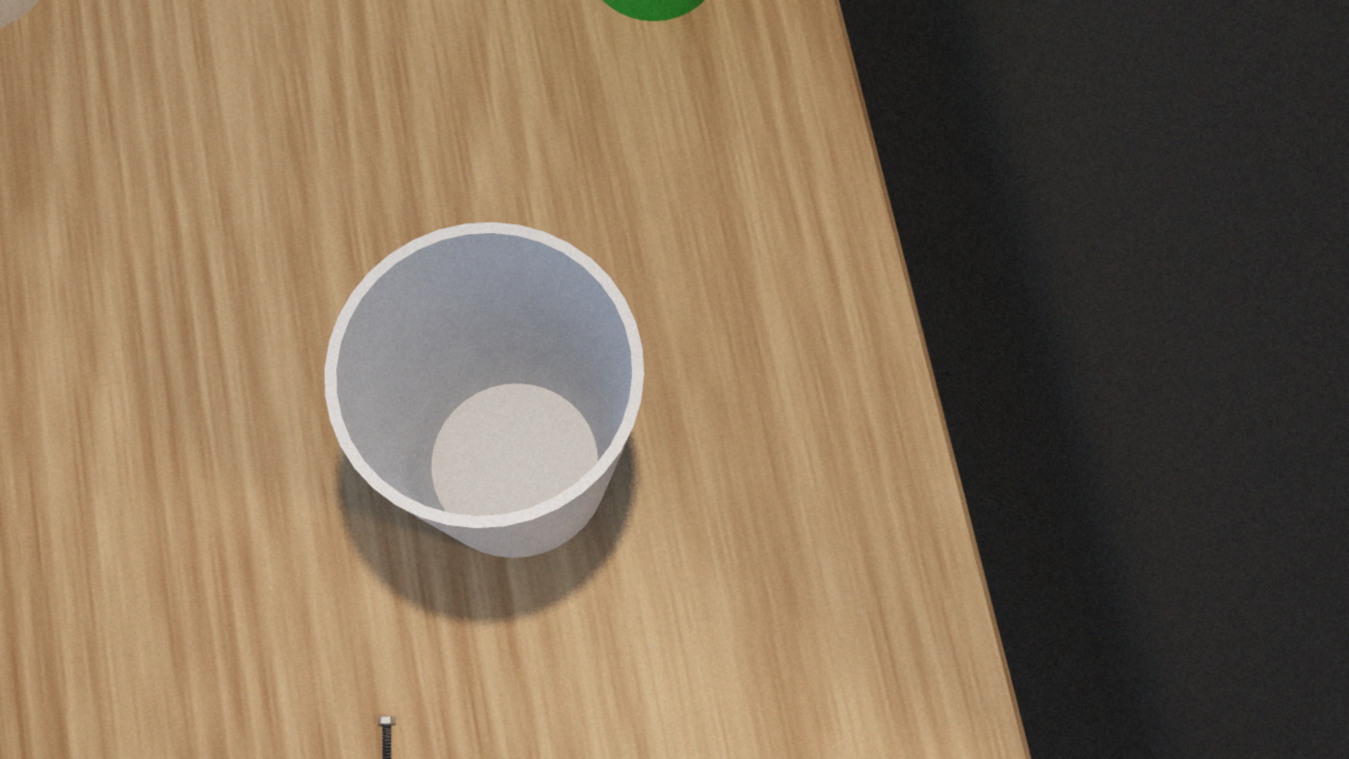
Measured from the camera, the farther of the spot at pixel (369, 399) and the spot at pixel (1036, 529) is the spot at pixel (1036, 529).
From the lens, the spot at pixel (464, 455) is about 56.5 cm away.
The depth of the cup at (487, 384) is 56.8 cm.
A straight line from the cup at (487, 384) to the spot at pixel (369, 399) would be 7.4 cm long.
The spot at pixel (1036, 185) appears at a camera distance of 56.7 cm.
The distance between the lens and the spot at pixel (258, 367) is 57.7 cm.
